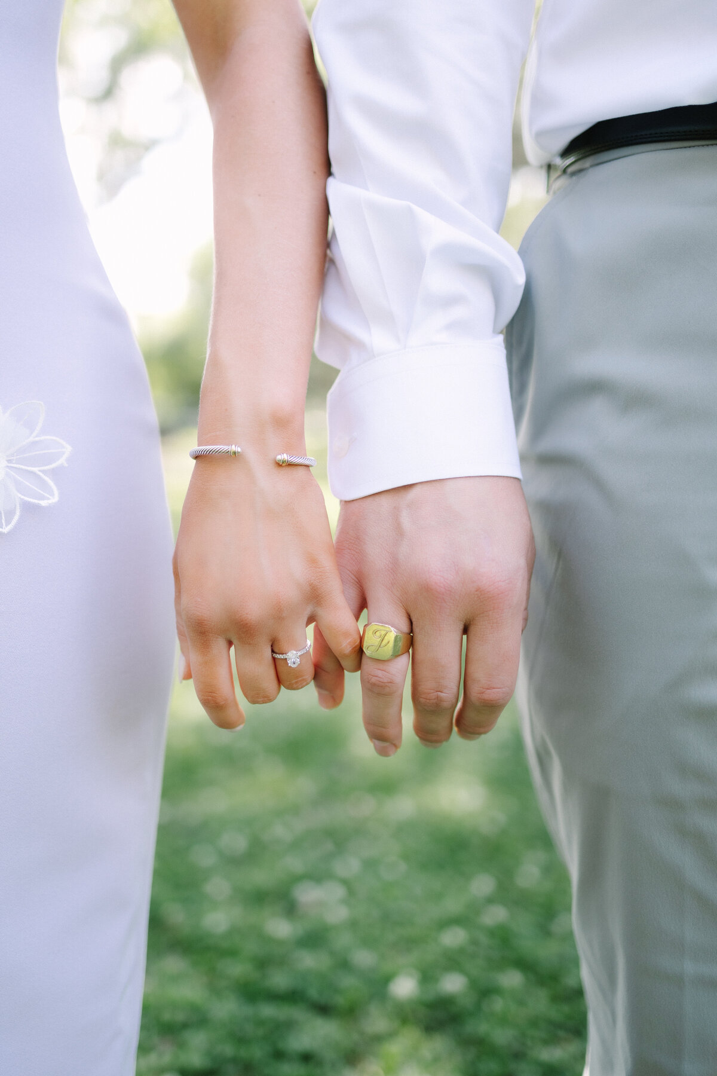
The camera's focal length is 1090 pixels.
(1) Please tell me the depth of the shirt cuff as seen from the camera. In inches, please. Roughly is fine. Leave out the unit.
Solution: 21
